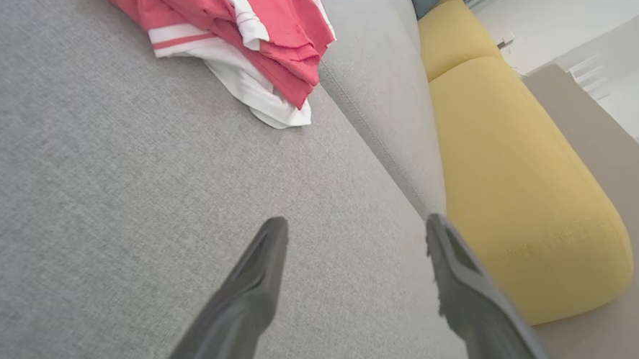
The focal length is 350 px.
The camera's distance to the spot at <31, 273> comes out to 14cm.
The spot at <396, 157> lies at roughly 68cm from the camera.
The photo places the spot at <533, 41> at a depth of 193cm.
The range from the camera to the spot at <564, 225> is 67cm.
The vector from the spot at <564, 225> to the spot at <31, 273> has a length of 82cm.
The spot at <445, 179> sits 100cm from the camera.
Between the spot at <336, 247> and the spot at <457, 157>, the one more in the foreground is the spot at <336, 247>.
